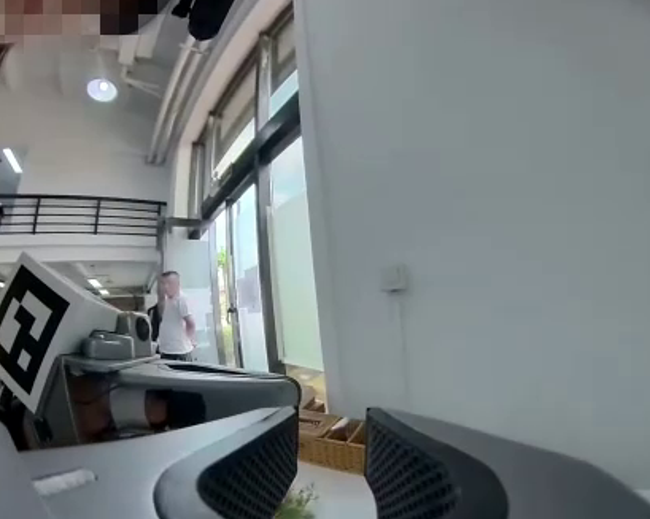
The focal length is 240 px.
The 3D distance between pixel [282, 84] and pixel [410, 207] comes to 2.08 m.
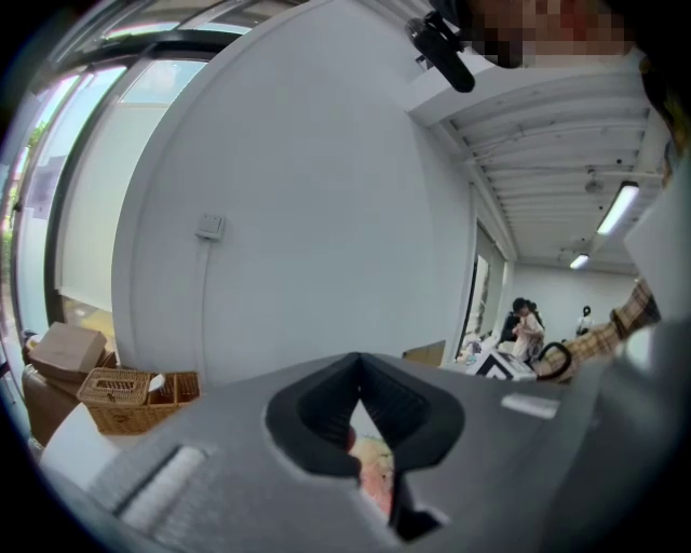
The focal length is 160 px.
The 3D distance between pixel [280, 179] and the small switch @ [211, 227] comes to 0.30 m.
